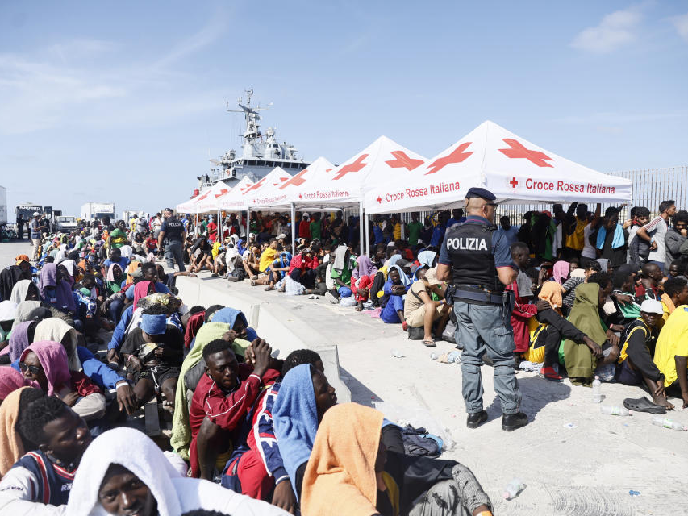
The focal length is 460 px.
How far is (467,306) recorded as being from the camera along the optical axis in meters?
3.89

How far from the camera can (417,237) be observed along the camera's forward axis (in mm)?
12547

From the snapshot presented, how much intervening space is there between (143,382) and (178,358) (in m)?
0.39

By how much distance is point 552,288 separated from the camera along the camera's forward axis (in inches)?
211

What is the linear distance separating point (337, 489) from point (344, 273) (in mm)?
7915

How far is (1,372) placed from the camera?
274 centimetres

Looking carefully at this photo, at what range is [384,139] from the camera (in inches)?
413

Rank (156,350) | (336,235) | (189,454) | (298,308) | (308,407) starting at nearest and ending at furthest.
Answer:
(308,407)
(189,454)
(156,350)
(298,308)
(336,235)

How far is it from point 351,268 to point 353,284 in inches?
33.8

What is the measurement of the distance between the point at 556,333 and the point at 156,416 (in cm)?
402

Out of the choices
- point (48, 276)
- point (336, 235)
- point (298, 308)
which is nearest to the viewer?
point (48, 276)

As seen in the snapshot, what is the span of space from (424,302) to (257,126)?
128ft

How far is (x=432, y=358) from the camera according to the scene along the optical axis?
5.65 m

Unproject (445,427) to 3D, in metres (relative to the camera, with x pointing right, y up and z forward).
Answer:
(0.84, -1.41, 3.85)

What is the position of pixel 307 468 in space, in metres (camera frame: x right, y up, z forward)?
(-0.17, -0.99, 2.18)

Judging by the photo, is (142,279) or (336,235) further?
(336,235)

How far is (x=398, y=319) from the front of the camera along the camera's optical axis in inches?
298

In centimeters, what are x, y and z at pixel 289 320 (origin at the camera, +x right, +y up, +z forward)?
(-59, -68, 501)

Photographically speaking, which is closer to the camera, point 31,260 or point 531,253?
point 531,253

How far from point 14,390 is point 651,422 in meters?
4.63

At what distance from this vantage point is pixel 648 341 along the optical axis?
460cm

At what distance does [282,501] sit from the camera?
2.36 m

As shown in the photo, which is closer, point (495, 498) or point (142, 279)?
point (495, 498)
